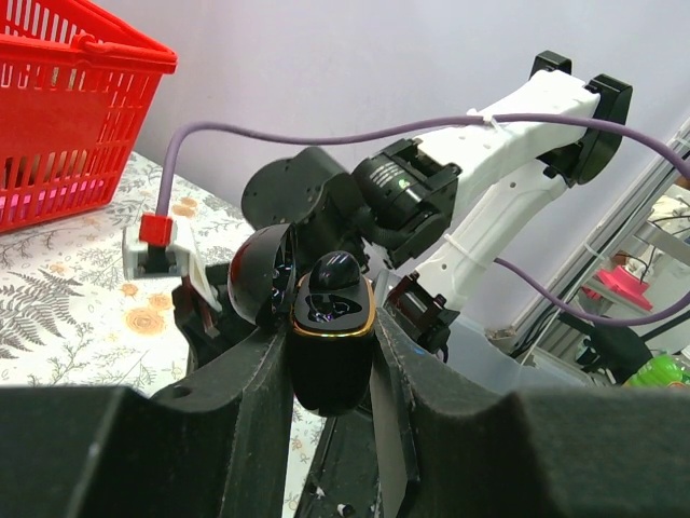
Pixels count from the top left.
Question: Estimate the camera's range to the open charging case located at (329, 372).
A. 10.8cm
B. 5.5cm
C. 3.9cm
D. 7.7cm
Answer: A

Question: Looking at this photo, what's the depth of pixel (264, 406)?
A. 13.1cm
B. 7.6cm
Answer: B

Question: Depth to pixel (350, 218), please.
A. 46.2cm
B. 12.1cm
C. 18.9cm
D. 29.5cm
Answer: D

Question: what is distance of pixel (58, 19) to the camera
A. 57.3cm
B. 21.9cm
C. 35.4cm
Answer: A

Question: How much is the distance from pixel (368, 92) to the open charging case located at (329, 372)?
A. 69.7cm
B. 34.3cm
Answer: A

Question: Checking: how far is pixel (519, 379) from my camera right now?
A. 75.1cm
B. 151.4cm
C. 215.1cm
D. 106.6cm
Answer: A

